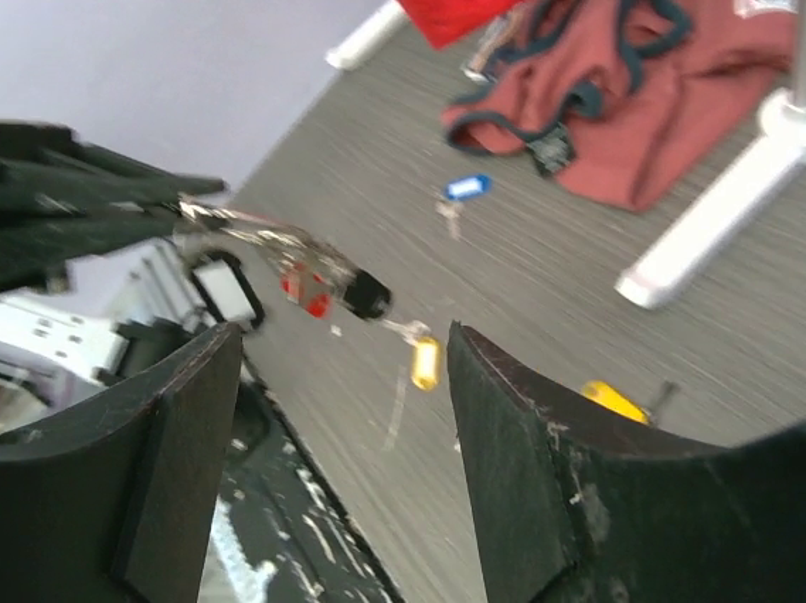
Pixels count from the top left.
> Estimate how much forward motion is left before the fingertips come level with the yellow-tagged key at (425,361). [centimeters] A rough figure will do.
Something like 18cm.
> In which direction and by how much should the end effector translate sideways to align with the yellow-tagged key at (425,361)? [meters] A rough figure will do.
0.07m to the right to line up with the yellow-tagged key at (425,361).
